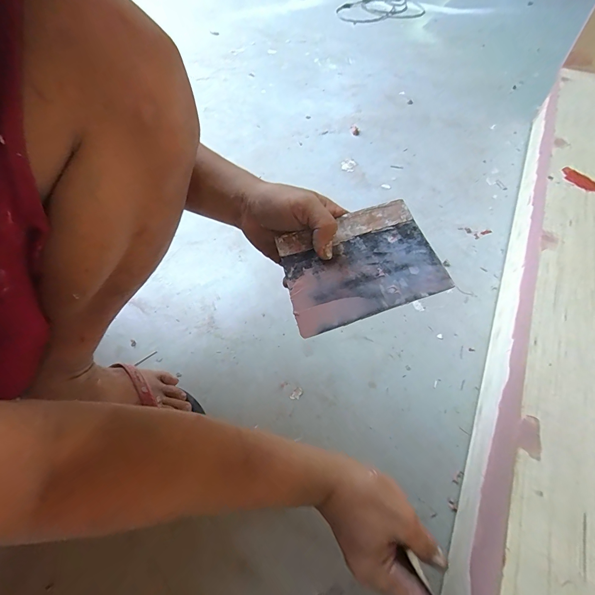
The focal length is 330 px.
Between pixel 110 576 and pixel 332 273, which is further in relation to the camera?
pixel 110 576

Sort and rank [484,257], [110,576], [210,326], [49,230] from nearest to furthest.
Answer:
[49,230], [110,576], [210,326], [484,257]

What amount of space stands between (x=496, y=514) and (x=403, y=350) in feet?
0.771

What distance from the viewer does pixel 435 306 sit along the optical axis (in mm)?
546

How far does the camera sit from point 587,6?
0.876m

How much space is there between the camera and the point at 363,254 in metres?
0.296

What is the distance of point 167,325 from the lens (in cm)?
53.2

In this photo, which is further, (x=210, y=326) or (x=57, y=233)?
(x=210, y=326)

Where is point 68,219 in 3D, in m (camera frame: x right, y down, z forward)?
(-0.163, -0.055, 0.232)

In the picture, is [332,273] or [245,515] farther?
[245,515]

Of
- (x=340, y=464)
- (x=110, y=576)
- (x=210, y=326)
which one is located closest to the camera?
(x=340, y=464)

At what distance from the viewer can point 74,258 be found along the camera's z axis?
0.818ft

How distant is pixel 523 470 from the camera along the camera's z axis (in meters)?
0.298

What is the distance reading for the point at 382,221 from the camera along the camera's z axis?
30.7cm

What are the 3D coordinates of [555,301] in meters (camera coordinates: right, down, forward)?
(0.318, 0.005, 0.403)

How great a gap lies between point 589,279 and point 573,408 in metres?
0.199

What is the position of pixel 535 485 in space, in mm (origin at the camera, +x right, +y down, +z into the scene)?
(212, 168, 292)

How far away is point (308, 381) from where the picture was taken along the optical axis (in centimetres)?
46.9

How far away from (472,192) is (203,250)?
2.009ft

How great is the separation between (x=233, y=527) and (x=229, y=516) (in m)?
0.012

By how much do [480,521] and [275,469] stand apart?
21.9 cm

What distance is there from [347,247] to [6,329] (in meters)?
0.297

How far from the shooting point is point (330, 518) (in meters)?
0.258
